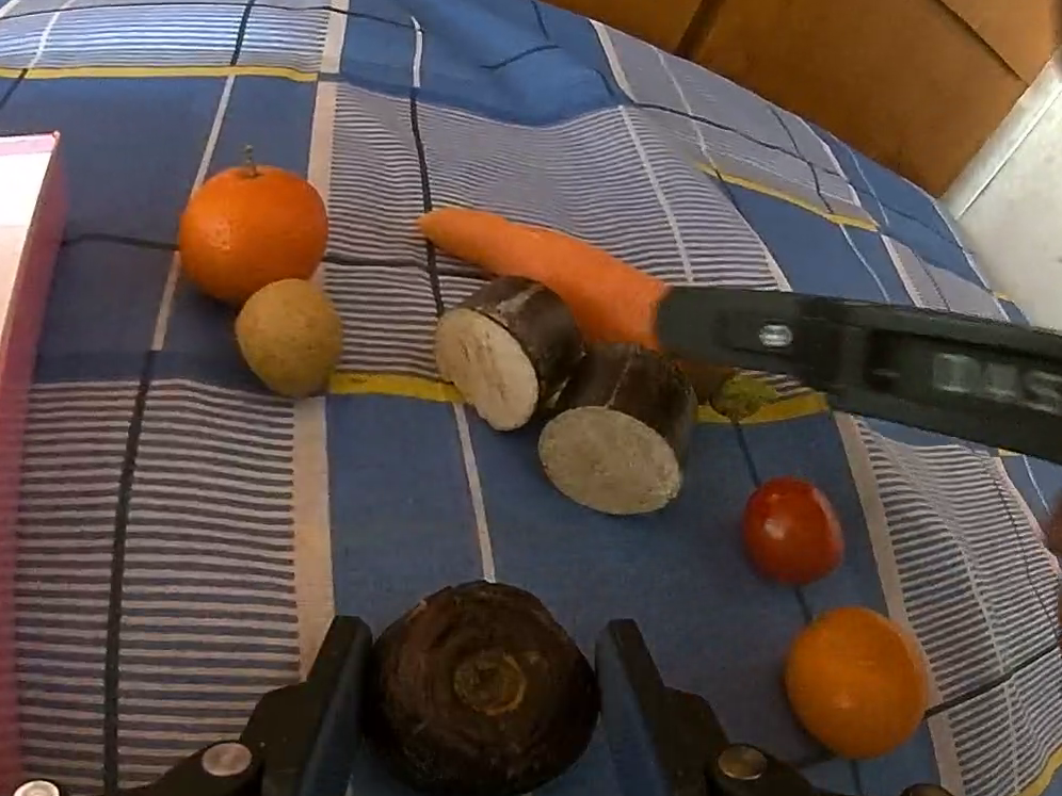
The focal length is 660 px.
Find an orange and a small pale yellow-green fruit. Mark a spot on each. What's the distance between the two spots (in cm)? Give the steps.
Orange: at (850, 670), depth: about 12.9 cm
Small pale yellow-green fruit: at (287, 324), depth: about 13.9 cm
Difference in the image plane: about 15.0 cm
Depth difference = 13.9 - 12.9 = 1.0 cm
Total distance = sqrt(difference in the image plane^2 + depth difference^2) = sqrt(15.0^2 + 1.0^2) = 15.0 cm
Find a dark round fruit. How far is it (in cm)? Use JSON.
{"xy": [483, 699], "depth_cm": 10.8}
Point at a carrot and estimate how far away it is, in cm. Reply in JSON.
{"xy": [613, 299], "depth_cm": 17.9}
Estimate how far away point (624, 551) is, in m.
0.157
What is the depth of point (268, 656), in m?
0.116
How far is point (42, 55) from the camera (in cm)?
19.0
